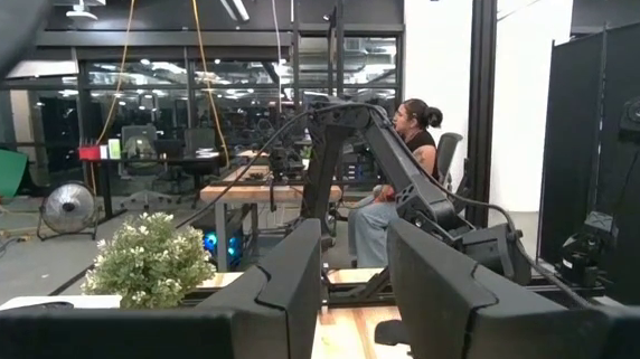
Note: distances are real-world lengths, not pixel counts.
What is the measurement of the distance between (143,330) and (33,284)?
3.56 m

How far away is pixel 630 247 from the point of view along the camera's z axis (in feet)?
6.88

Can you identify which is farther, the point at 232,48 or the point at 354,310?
the point at 232,48

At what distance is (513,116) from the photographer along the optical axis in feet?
11.26

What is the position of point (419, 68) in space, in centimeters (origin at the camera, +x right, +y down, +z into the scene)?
(114.9, -128.6, 416.8)

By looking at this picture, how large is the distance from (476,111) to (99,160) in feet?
13.43

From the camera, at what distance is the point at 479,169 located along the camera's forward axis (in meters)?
0.69

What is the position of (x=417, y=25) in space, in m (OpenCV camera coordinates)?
(1.136, -1.792, 4.151)

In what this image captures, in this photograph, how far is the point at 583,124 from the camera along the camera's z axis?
2.31m

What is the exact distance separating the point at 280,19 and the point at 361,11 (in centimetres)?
98.1

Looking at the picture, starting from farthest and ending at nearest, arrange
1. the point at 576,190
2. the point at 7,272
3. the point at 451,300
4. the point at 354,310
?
1. the point at 7,272
2. the point at 576,190
3. the point at 354,310
4. the point at 451,300

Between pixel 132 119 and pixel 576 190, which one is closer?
pixel 576 190

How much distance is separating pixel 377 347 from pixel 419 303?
23.04 inches

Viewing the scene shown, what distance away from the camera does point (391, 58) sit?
14.380 ft

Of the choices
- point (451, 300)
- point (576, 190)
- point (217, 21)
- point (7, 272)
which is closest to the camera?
point (451, 300)

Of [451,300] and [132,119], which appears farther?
[132,119]

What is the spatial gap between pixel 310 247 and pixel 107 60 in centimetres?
499.5

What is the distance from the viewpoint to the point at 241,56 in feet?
13.90

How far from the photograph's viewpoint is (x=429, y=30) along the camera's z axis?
404.4 cm

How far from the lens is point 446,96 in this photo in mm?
3871

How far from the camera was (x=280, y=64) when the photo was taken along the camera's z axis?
4241 millimetres

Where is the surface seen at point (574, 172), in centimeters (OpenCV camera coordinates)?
(171.9, -4.6, 240.7)

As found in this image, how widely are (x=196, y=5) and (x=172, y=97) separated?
1095mm
